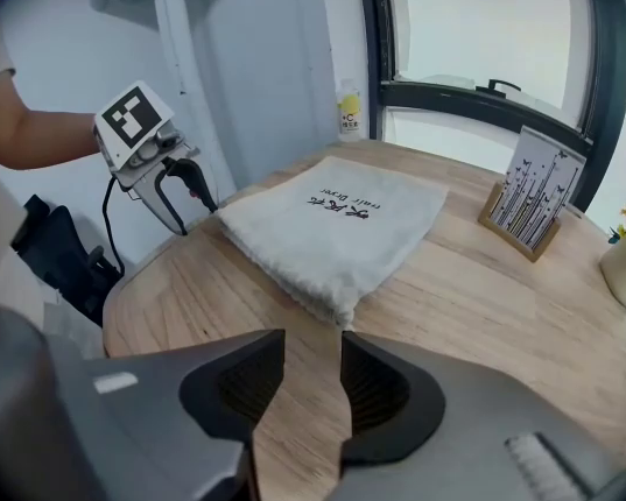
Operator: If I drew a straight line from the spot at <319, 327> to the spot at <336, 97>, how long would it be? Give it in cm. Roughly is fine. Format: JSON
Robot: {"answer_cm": 62}
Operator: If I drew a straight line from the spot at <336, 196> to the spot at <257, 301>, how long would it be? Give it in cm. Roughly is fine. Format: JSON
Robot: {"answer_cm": 19}
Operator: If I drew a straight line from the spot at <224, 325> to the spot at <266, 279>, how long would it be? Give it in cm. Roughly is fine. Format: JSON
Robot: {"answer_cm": 6}
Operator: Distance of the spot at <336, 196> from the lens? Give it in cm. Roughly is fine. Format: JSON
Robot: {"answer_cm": 27}
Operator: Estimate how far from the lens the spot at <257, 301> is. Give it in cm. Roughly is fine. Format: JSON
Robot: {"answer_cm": 17}
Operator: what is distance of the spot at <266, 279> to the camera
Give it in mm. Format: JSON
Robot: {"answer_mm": 185}
